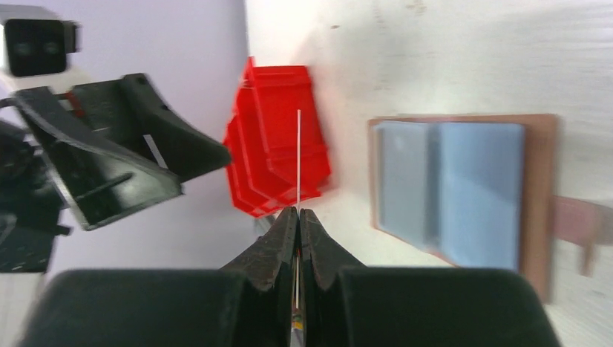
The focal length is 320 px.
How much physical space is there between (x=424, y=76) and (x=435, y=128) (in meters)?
0.038

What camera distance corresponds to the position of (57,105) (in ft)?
0.695

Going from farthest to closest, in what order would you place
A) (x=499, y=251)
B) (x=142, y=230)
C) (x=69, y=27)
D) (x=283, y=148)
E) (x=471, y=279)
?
(x=142, y=230) > (x=283, y=148) > (x=69, y=27) > (x=499, y=251) > (x=471, y=279)

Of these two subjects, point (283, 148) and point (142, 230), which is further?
point (142, 230)

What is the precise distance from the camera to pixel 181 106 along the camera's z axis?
71.2 cm

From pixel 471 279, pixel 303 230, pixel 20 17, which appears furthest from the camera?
pixel 20 17

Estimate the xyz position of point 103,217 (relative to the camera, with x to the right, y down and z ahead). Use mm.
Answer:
(-138, 30, 216)

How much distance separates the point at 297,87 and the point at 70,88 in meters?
0.238

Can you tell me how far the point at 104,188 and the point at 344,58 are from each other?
247 mm

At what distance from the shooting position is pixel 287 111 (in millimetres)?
392

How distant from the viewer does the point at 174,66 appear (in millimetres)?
681

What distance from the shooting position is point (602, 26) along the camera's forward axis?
5.34 inches

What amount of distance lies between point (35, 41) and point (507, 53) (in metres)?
0.307

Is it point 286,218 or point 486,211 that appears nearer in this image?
point 286,218

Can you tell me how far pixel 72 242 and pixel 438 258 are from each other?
2.526 ft

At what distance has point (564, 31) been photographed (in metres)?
0.148

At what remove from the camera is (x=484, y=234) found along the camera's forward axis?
0.197 metres

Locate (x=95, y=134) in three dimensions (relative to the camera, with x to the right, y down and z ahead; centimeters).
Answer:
(-13.9, -2.6, 21.0)

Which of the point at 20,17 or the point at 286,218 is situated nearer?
the point at 286,218

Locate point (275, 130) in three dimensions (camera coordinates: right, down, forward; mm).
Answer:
(-36, -50, 378)

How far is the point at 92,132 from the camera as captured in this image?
210 mm

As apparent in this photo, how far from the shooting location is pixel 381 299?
3.1 centimetres

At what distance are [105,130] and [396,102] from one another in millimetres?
233
